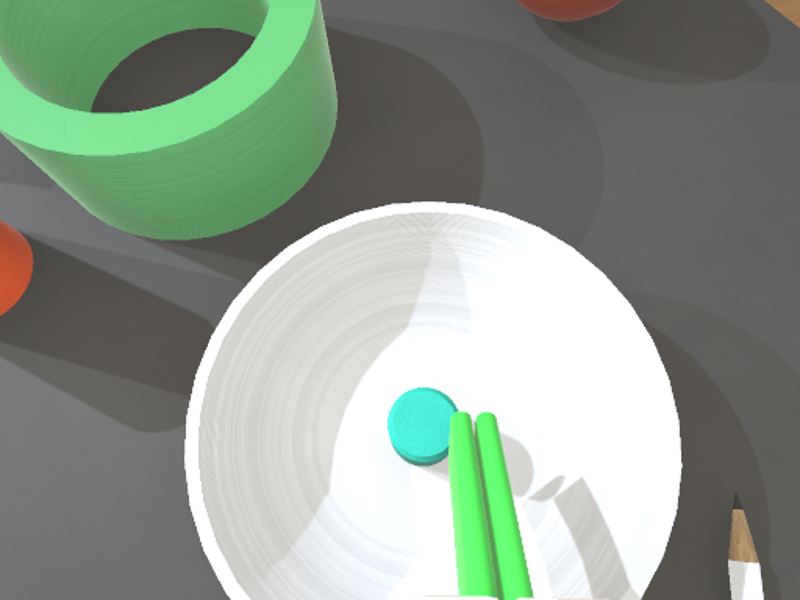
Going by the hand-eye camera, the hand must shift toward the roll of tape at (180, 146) up.
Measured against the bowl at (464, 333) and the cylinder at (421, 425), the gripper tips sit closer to the cylinder.
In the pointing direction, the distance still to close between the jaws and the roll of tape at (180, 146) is 0.036 m.
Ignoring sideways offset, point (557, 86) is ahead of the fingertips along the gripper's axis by 0.109 m.
